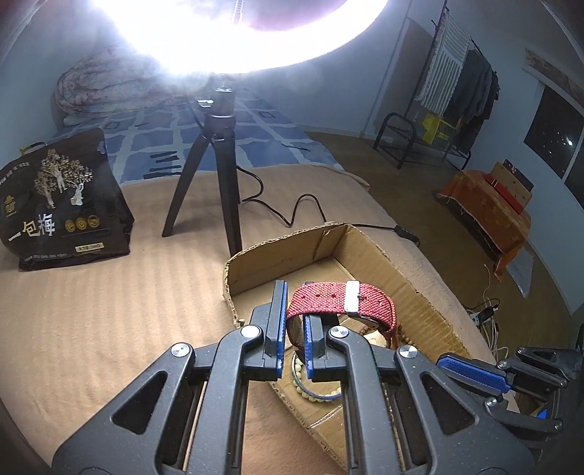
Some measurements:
Q1. Say which is nearer to the lens: the spot at pixel (211, 309) or the spot at pixel (162, 104).
A1. The spot at pixel (211, 309).

Q2. I'd like to know how much farther the spot at pixel (118, 160) is than the spot at pixel (204, 304) from where the camera is. Give it in cm.
A2. 16.5 centimetres.

Q3. Give the depth of the spot at pixel (210, 299) relative to the camera. Give it in cm.
A3. 23.1 centimetres.

Q4. By what amount is the spot at pixel (374, 223) deeper than the spot at pixel (269, 376) (cm)?
A4. 33.9 centimetres.

Q5. Checking: how far is the spot at pixel (211, 309) from the spot at pixel (118, 160) (cm)?
A5. 43.7 centimetres.

